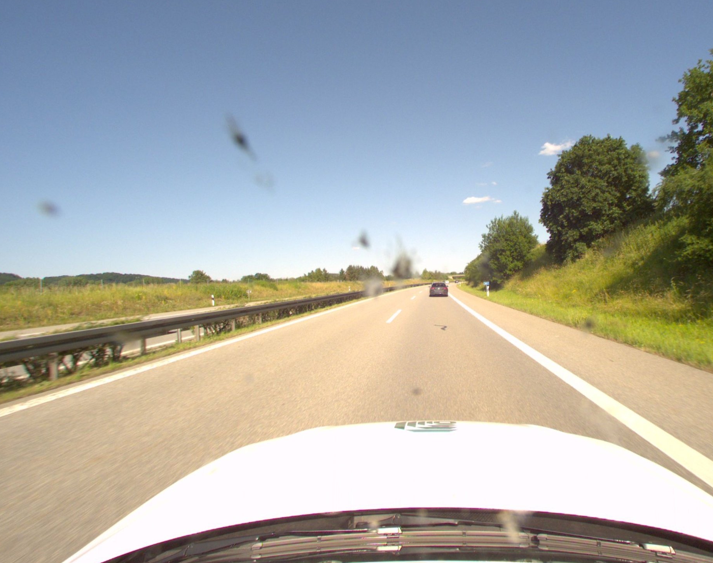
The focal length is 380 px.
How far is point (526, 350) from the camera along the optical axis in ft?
24.7

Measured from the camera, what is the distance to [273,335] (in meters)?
11.5

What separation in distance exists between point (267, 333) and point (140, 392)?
234 inches

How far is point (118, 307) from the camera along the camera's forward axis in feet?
103

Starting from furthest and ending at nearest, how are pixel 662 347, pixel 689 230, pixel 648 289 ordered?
1. pixel 648 289
2. pixel 689 230
3. pixel 662 347

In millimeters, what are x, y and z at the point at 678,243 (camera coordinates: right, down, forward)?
(12463, -1453, 12698)

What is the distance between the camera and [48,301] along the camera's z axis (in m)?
27.9

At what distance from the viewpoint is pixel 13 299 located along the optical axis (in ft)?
90.0

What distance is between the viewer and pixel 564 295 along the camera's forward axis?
2144 cm

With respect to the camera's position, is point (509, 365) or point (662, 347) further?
point (662, 347)

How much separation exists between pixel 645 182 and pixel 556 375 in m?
31.8

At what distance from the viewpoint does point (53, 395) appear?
19.7 ft

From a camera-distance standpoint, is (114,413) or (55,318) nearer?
(114,413)

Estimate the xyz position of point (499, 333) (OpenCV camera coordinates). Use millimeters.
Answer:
(3961, 1434, 9875)

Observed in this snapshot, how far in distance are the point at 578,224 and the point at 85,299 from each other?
37.4m

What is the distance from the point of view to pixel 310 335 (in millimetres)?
11168

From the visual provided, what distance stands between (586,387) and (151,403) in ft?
18.8

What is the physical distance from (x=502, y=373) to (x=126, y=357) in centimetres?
831

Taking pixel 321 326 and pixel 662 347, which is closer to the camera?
pixel 662 347

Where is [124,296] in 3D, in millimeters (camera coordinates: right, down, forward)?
(-18438, 1222, 34641)

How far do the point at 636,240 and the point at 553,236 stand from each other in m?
11.5

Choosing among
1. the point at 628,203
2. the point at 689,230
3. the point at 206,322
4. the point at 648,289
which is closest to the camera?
the point at 206,322

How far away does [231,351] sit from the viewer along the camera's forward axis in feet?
29.2
